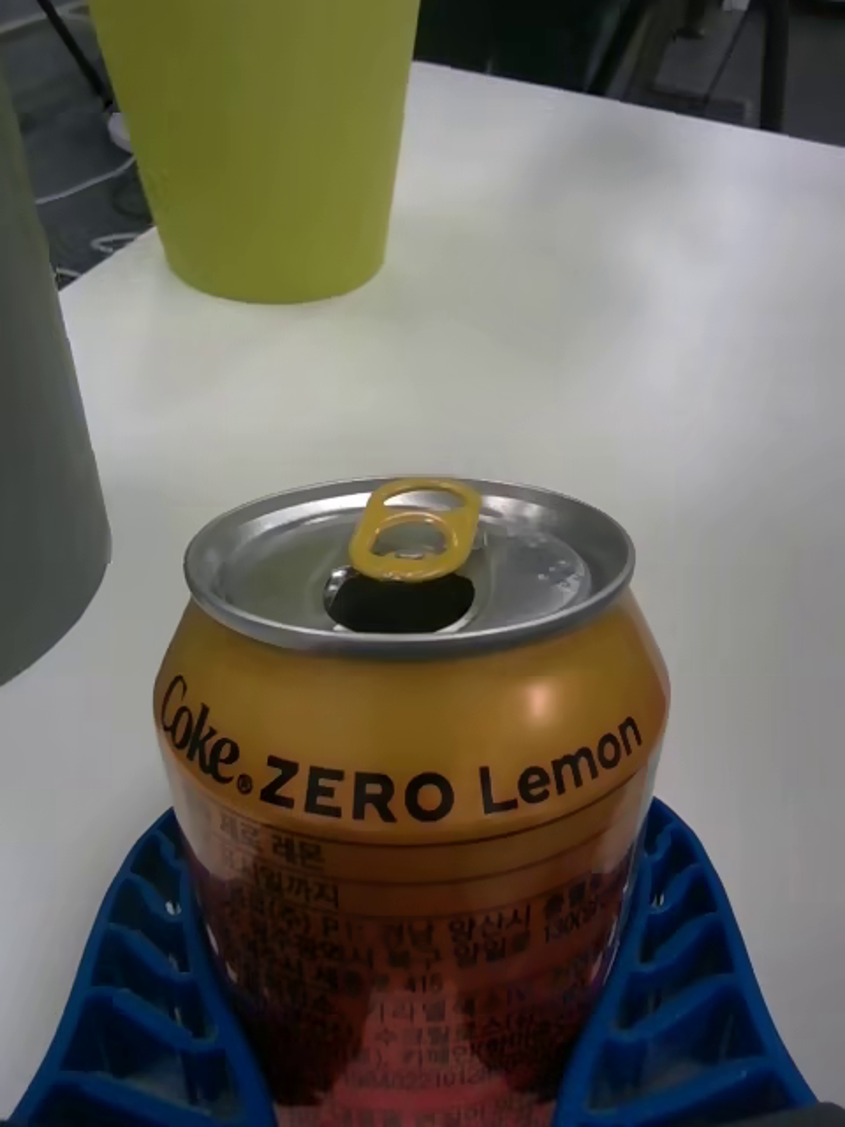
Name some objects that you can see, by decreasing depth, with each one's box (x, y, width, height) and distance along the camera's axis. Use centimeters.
- yellow-green cup: [92, 0, 327, 303]; 38.1 cm
- gray cup: [0, 76, 111, 607]; 25.9 cm

